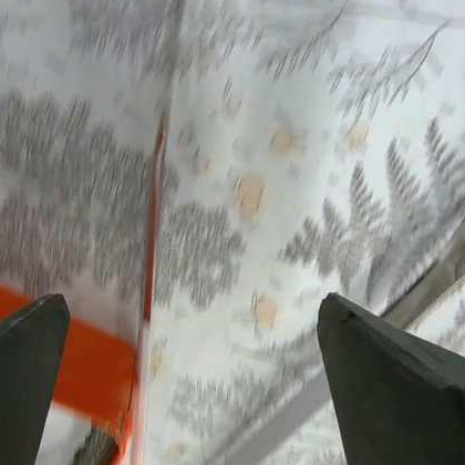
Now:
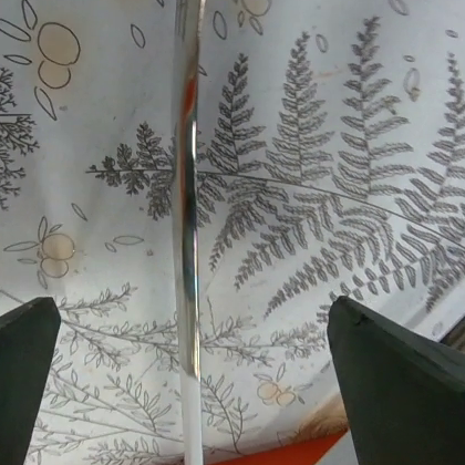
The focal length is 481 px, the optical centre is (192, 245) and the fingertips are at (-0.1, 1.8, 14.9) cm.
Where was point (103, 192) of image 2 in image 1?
[287, 269]
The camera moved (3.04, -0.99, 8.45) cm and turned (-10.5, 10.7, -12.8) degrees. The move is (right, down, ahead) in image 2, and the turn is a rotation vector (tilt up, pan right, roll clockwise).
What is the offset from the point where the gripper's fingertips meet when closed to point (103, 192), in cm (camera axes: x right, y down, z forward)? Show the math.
Match in image 1: (287, 269)
Lens distortion: small
Without the rotation = (287, 269) rotated by (10.5, -10.7, 12.8) degrees = (199, 192)
Shift in x = 199 - 103 = 96 px
Pixels from centre = 199 - 192 = 7 px
Depth = (focal length × move right - pixels from centre × move ahead) / shift = (481 × 3.04 - 7 × 8.45) / 96 = (1462.24 - 59.15) / 96 = 1403.09 / 96 = 14.6 cm
Right of the camera = (x - centre x) × depth / focal length = (103 - 192) × 14.6 / 481 = -2.7 cm
Down from the camera = (y - centre y) × depth / focal length = (192 - 245) × 14.6 / 481 = -1.6 cm
Offset = (right, down, depth) - fingertips = (-2.7, -1.6, 14.6) - (-0.1, 1.8, 14.9) = (-2.6, -3.4, -0.3) cm
Would the fingertips close on that exact spot? no
